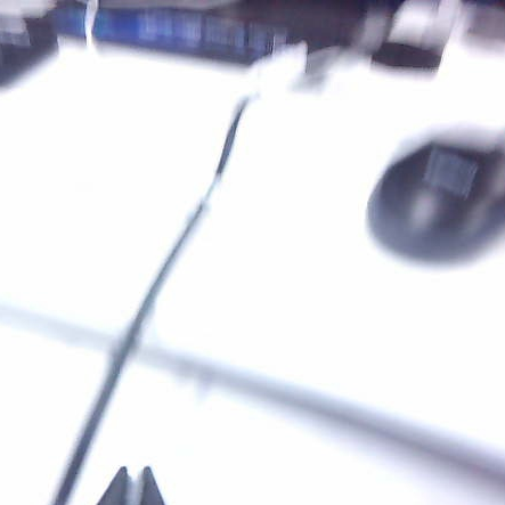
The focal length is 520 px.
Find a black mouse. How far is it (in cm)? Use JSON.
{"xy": [445, 198], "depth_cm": 22.1}
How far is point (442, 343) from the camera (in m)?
0.20
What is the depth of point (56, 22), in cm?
43.1
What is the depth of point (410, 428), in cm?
18.0
